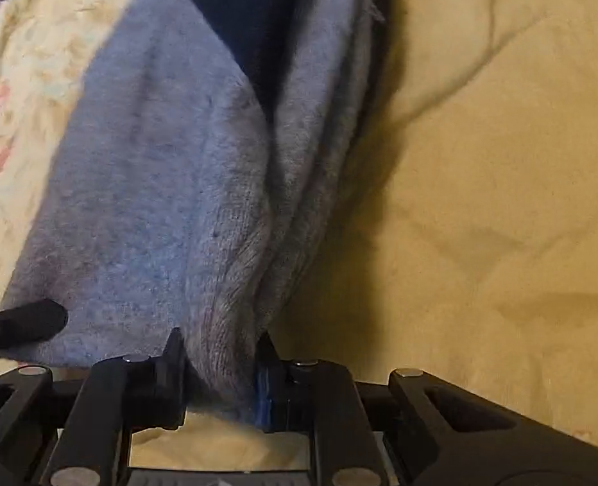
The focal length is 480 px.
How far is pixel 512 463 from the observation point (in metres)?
0.060

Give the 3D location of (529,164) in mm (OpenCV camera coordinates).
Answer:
(75, -24, 140)

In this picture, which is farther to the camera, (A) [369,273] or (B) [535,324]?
(A) [369,273]

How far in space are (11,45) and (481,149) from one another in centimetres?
77.4

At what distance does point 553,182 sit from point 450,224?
0.037 metres

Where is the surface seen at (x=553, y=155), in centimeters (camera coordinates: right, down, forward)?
(8.3, -2.7, 13.6)

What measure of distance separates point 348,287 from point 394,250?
0.021m

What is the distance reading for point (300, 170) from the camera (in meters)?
0.145

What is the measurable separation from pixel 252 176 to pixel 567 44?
4.84 inches

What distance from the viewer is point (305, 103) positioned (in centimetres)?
16.0

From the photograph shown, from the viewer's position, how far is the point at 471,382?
13.0 cm

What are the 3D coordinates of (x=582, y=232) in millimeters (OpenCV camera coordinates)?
(85, -2, 124)

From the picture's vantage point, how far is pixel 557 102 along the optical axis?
5.47 inches

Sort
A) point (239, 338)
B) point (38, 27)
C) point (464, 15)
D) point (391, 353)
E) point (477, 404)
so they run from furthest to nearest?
1. point (38, 27)
2. point (464, 15)
3. point (391, 353)
4. point (239, 338)
5. point (477, 404)

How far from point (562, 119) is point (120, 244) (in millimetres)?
178

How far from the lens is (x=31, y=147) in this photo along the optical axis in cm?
42.0

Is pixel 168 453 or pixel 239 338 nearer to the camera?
pixel 239 338

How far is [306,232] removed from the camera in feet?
0.500

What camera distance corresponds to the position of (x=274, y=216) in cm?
13.1

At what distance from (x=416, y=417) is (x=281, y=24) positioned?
156mm

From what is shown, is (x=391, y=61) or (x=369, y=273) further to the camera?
(x=391, y=61)

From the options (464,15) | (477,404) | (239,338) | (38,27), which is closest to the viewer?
(477,404)

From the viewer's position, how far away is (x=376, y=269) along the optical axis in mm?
162
